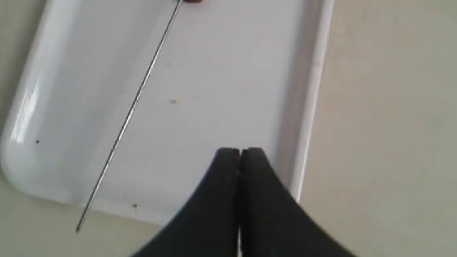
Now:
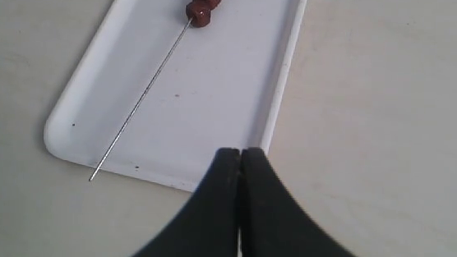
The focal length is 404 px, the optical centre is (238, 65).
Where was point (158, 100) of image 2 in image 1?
[149, 109]
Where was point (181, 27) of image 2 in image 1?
[169, 2]
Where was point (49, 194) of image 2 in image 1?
[22, 238]
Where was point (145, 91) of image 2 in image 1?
[131, 96]
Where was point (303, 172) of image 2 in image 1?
[346, 208]
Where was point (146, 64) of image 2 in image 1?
[126, 54]
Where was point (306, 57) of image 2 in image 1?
[341, 49]
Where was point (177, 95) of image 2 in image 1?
[174, 102]
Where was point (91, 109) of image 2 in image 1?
[58, 120]
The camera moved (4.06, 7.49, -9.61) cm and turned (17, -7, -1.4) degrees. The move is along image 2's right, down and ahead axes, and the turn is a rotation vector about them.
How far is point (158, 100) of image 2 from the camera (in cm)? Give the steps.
Same point in image 1: (149, 109)
Lens distortion: small
Without the rotation = (149, 109) rotated by (-17, 7, 1.4) degrees = (192, 234)
Disparity in y = 234 - 100 = 134 px
Pixels from centre = 234 - 65 = 169 px
Depth = (focal length * move down - pixels from centre * move ahead) / disparity = (404 * 7.49 - 169 * (-9.61)) / 134 = (3025.96 - (-1624.09)) / 134 = 4650.05 / 134 = 34.7 cm
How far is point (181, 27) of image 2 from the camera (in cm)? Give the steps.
Same point in image 1: (169, 2)
Lens distortion: small
Without the rotation = (169, 2) rotated by (-17, 7, 1.4) degrees = (220, 122)
Disparity in y = 122 - 27 = 95 px
Pixels from centre = 122 - 65 = 57 px
Depth = (focal length * move down - pixels from centre * move ahead) / disparity = (404 * 7.49 - 57 * (-9.61)) / 95 = (3025.96 - (-547.77)) / 95 = 3573.73 / 95 = 37.6 cm
